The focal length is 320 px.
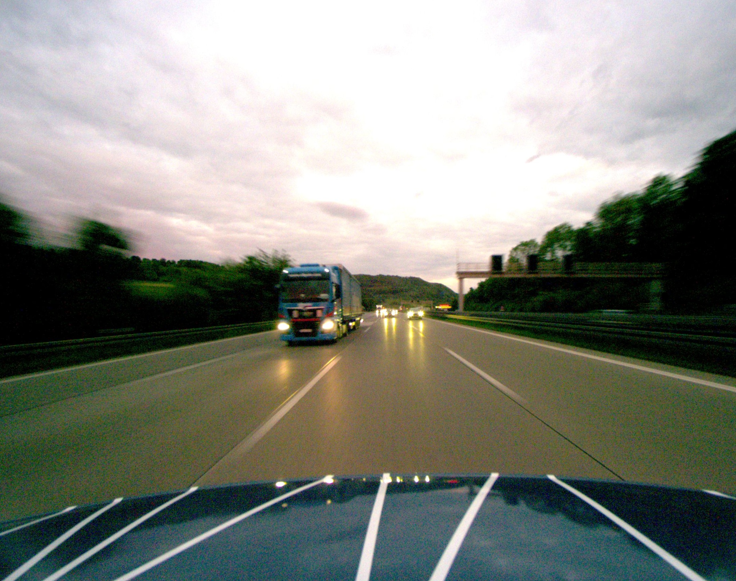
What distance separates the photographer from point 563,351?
10.7 metres

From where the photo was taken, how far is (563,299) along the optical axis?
5752 centimetres

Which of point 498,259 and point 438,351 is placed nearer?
point 438,351

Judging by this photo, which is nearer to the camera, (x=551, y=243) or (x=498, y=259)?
(x=498, y=259)

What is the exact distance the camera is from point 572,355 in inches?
385

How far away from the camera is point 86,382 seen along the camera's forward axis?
329 inches

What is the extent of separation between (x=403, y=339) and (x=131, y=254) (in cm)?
1539

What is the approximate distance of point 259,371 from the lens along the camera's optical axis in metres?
9.05

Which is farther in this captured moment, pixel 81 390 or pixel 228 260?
pixel 228 260

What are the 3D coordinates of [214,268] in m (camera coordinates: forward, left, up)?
(29.47, 13.51, 1.87)

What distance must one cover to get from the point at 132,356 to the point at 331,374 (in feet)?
30.7

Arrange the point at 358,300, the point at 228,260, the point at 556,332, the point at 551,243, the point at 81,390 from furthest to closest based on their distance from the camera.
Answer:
the point at 551,243
the point at 228,260
the point at 358,300
the point at 556,332
the point at 81,390

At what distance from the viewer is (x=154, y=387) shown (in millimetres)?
7595

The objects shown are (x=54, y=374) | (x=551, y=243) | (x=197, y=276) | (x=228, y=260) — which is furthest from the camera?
(x=551, y=243)

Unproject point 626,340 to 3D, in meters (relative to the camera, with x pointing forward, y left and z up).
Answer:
(9.18, -7.86, -1.53)

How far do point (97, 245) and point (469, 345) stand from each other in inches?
721

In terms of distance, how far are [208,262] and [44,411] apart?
25.8 metres

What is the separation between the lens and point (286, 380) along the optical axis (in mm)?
7787

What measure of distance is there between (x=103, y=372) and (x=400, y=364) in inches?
344

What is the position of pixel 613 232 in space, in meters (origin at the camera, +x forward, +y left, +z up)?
(51.93, -41.03, 9.57)

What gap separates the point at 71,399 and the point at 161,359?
5.70 metres

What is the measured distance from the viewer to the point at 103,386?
306 inches

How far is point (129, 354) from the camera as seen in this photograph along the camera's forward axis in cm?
1287
